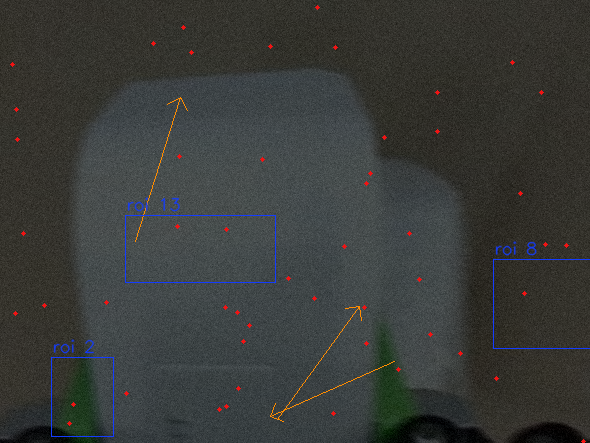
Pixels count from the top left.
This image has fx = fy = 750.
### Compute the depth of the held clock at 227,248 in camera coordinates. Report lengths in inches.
Approximately 4.0 in.

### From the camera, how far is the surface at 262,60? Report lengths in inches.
Approximately 19.8 in.

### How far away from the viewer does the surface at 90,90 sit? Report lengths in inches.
Approximately 19.6 in.

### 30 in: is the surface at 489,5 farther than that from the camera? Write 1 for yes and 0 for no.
0

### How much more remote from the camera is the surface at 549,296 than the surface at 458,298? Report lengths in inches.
Approximately 3.4 in.

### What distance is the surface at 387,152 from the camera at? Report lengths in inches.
Approximately 20.6 in.

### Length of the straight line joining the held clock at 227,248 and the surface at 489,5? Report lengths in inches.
Approximately 18.0 in.

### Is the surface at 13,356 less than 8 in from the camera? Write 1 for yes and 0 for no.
0

